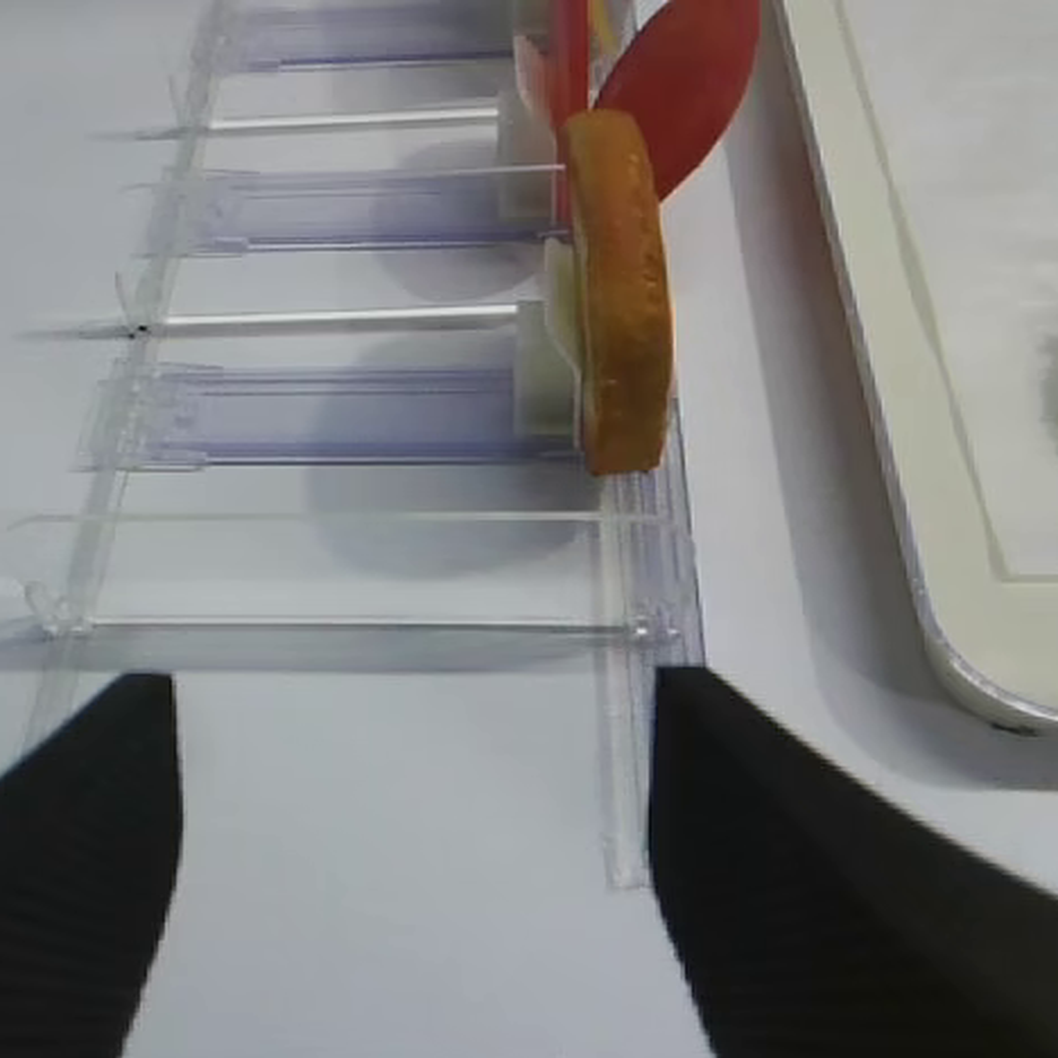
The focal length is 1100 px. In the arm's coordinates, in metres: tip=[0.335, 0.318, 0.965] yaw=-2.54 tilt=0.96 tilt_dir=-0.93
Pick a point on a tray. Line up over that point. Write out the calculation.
Tray: pixel (948, 568)
Going straight down, the gripper lands at: (448, 1000)
Offset right in the picture: about 0.142 m
Offset up in the picture: about 0.106 m
Picture right, in the arm's axes = (cos(yaw), sin(yaw)) = (cos(-2.54), sin(-2.54)) = (-0.824, -0.566)
Picture up, in the arm's axes = (-sin(yaw), cos(yaw)) = (0.566, -0.824)
Move = offset right * picture right + offset up * picture up = 0.142 * (-0.824, -0.566) + 0.106 * (0.566, -0.824) = (-0.057, -0.168) m
Goal = tip + move = (0.335, 0.318) + (-0.057, -0.168) = (0.278, 0.150) m
Length of the move = sqrt((-0.057)^2 + (-0.168)^2) = 0.177 m
Already lined up (within 0.02 m)? 0.177 >= 0.02, so no
